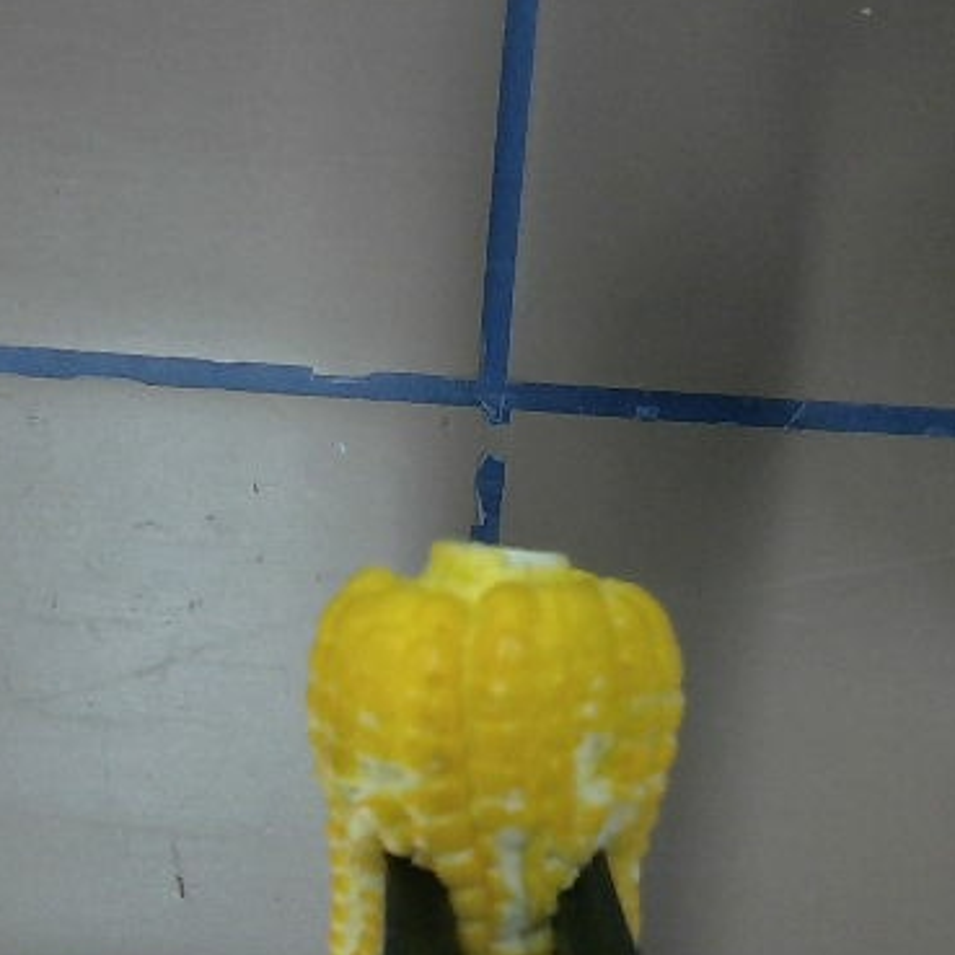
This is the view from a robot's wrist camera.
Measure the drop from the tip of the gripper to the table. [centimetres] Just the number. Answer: 26.4
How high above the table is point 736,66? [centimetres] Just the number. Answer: 0.0
